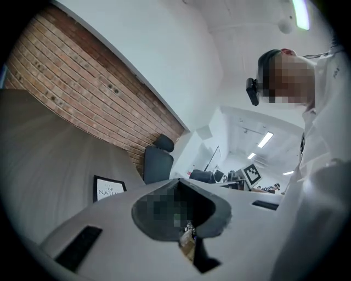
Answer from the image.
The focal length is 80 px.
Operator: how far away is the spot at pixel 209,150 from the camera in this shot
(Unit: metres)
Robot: It's about 2.20 m away.
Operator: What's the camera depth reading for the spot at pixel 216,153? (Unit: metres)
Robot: Depth: 2.46 m.
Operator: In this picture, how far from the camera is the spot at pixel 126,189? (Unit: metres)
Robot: The depth is 0.35 m.
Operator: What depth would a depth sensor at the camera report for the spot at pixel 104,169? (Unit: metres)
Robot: Around 0.36 m.
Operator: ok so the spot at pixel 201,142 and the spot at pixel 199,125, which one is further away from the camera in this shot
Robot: The spot at pixel 201,142, by depth.
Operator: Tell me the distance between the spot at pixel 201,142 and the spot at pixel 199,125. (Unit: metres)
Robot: Straight line: 0.46 m.
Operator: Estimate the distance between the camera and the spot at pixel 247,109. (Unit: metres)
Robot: It's 1.04 m away.
